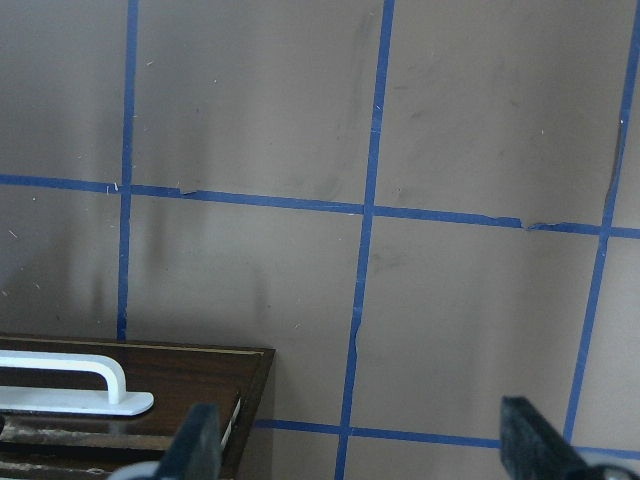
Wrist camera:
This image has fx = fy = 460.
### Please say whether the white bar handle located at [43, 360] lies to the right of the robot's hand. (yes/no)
no

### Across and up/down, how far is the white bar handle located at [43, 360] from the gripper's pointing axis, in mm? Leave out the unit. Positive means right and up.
(-226, -52)

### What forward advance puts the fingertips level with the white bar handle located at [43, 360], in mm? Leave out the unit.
185

